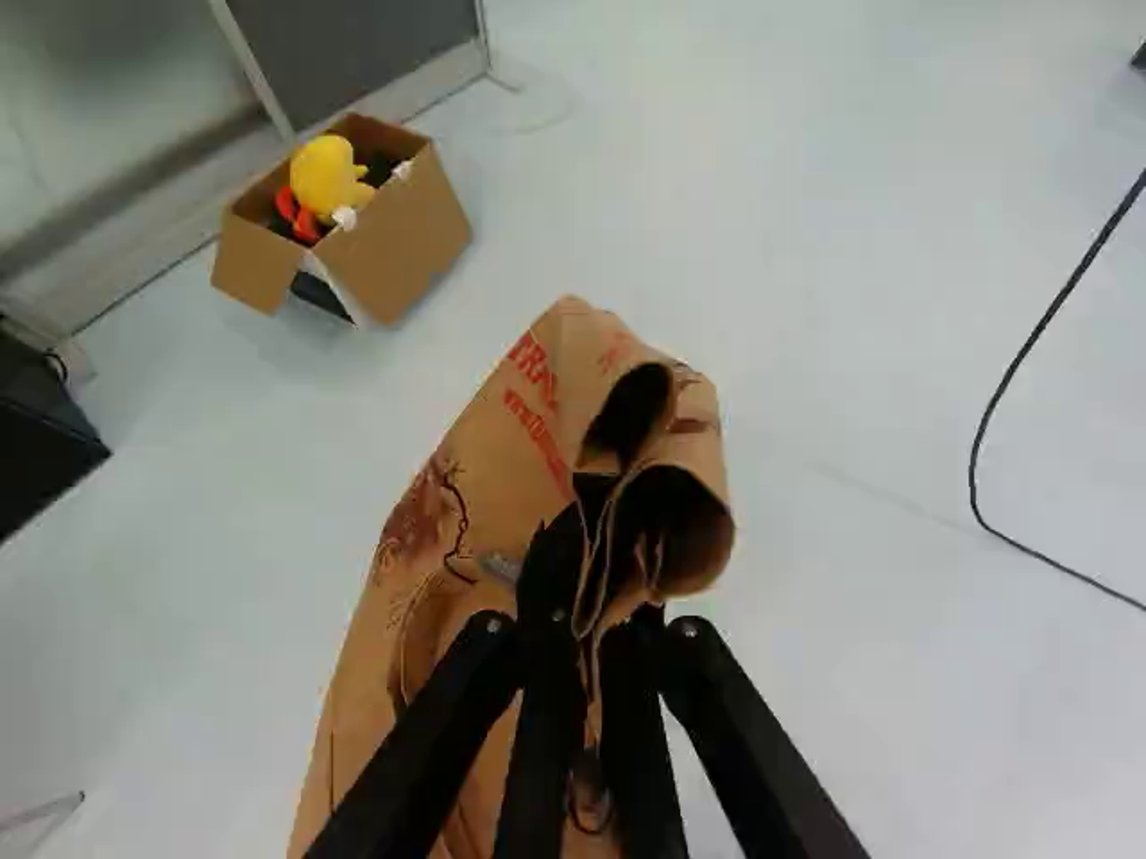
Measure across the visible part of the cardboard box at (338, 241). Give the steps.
Actual size ≈ 59.1 cm
Edge pixels: (255, 308), (439, 160)
Size in pixels = sqrt((439 - 255)^2 + (308 - 160)^2) = 236 px
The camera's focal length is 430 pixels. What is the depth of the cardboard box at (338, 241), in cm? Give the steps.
Distance from the camera = focal length * actual size / size in pixels = 430 * 59.1 / 236 = 107.7 cm
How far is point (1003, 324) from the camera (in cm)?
125.2
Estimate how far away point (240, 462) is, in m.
1.052
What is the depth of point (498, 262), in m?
1.351
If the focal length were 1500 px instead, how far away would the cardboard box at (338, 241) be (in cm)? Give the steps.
Distance from the camera = focal length * actual size / size in pixels = 1500 * 59.1 / 236 = 375.6 cm
